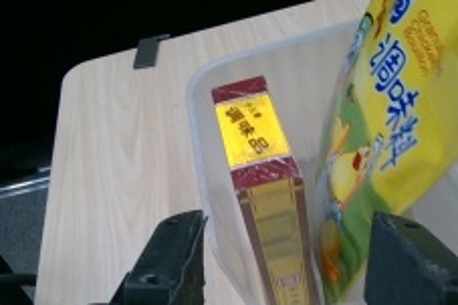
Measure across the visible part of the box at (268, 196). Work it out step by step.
True size: about 2.2 cm
Opposite edges: (240, 205), (302, 187)
Apparent size = sqrt((302 - 240)^2 + (205 - 187)^2) = 65 px
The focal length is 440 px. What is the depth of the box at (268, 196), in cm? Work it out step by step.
Depth = focal length * true size / apparent size = 440 * 2.2 / 65 = 14.9 cm
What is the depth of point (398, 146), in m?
0.144
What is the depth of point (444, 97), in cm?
12.3
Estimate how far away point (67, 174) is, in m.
0.352
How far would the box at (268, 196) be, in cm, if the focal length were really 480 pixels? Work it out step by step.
Depth = focal length * true size / apparent size = 480 * 2.2 / 65 = 16.2 cm
